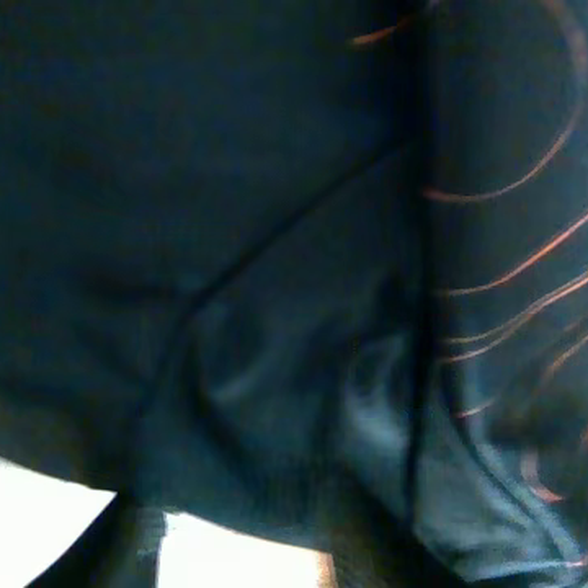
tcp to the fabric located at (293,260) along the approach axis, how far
1.6 cm from the fingertips.
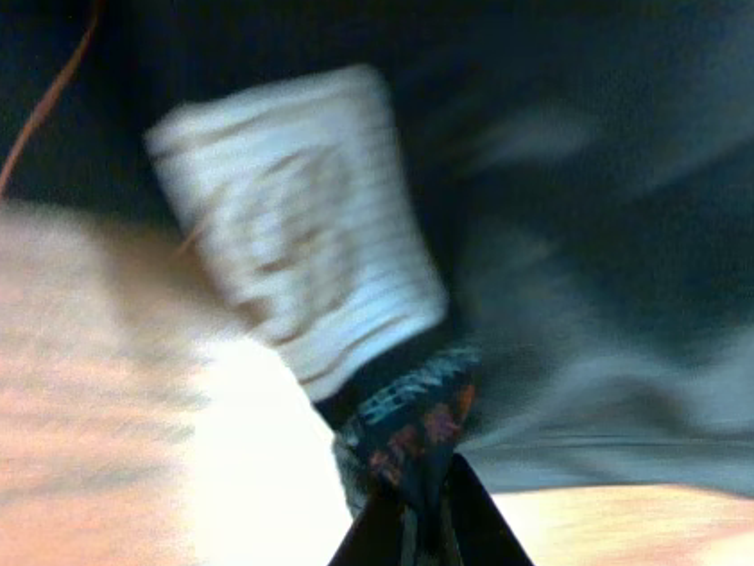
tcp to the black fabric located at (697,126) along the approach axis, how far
2.7 cm from the fingertips.
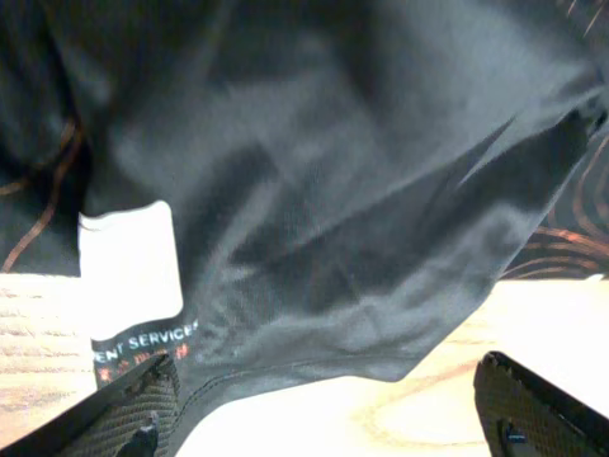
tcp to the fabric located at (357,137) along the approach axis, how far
7.3 cm from the fingertips.
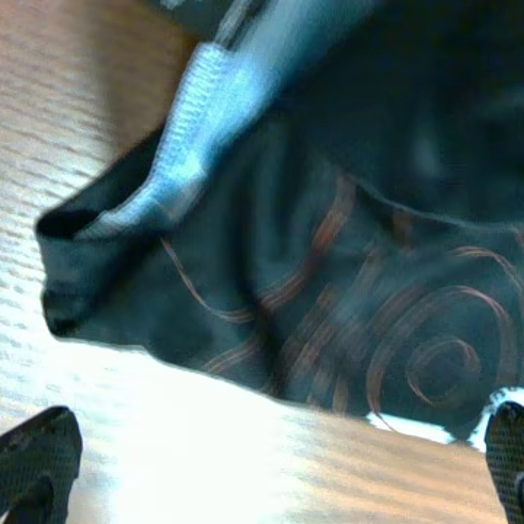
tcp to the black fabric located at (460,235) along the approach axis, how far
7.2 cm from the fingertips.
